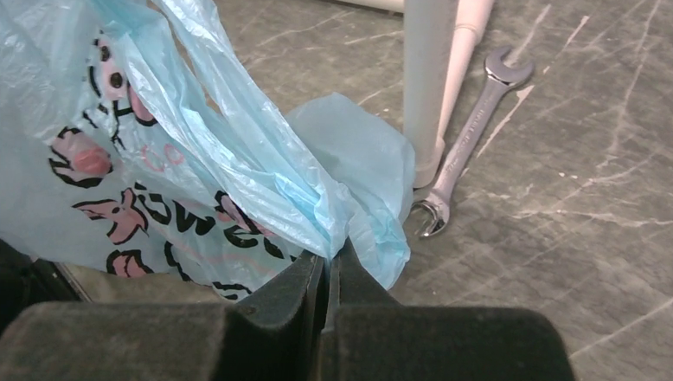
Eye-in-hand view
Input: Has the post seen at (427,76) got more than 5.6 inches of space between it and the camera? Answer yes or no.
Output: Yes
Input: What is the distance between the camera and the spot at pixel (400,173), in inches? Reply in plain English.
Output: Approximately 7.7 inches.
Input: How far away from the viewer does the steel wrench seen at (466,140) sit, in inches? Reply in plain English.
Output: The camera is 13.8 inches from the steel wrench seen at (466,140).
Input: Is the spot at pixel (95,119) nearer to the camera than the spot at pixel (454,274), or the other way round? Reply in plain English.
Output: That's the spot at pixel (95,119).
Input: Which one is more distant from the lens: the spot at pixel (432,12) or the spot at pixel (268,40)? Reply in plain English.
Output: the spot at pixel (268,40)
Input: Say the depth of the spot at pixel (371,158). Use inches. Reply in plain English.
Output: Depth: 7.9 inches.
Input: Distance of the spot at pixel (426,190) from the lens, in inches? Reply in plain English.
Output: I'd say 13.1 inches.
